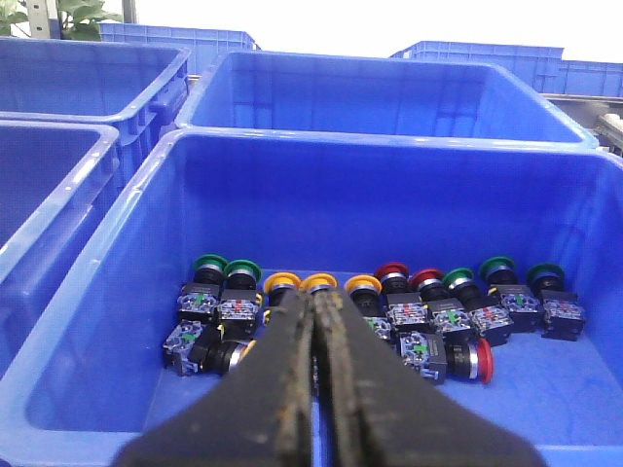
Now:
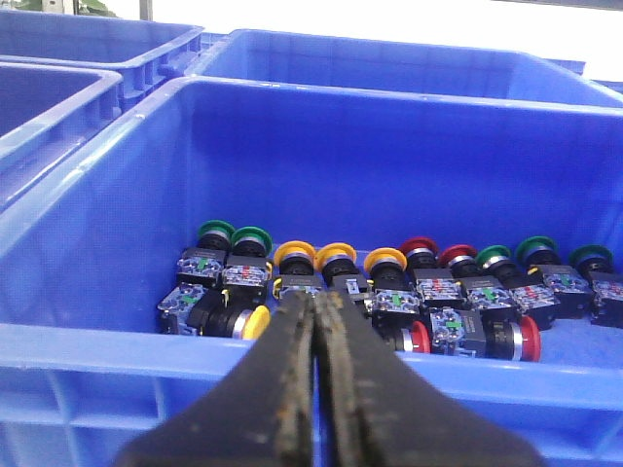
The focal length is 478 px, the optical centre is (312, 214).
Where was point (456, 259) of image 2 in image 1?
[424, 282]
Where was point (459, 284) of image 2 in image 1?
[427, 308]
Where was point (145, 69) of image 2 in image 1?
[138, 113]
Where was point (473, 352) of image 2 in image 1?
[436, 373]
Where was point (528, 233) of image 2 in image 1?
[490, 253]
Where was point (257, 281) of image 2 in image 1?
[249, 314]
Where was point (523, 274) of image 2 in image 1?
[483, 295]
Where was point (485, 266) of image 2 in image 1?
[451, 287]
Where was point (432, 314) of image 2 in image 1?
[402, 339]
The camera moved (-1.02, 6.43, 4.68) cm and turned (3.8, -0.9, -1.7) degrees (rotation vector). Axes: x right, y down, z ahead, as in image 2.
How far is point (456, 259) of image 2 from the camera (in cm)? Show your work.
In image 1: (424, 282)
Lens distortion: small
With the camera's turn undone = (424, 282) rotated by (-3.8, 0.9, 1.7) degrees = (431, 318)
Disparity in y = 318 - 259 = 59 px
Pixels from centre = 318 - 214 = 104 px
Depth = (focal length * move down - pixels from centre * move ahead) / disparity = (478 * 6.43 - 104 * 4.68) / 59 = (3073.54 - 486.72) / 59 = 2586.82 / 59 = 43.8 cm
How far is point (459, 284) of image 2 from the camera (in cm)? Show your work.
In image 1: (427, 308)
Lens distortion: small
With the camera's turn undone = (427, 308) rotated by (-3.8, 0.9, 1.7) degrees = (433, 345)
Disparity in y = 345 - 284 = 61 px
Pixels from centre = 345 - 214 = 131 px
Depth = (focal length * move down - pixels from centre * move ahead) / disparity = (478 * 6.43 - 131 * 4.68) / 61 = (3073.54 - 613.08) / 61 = 2460.46 / 61 = 40.3 cm
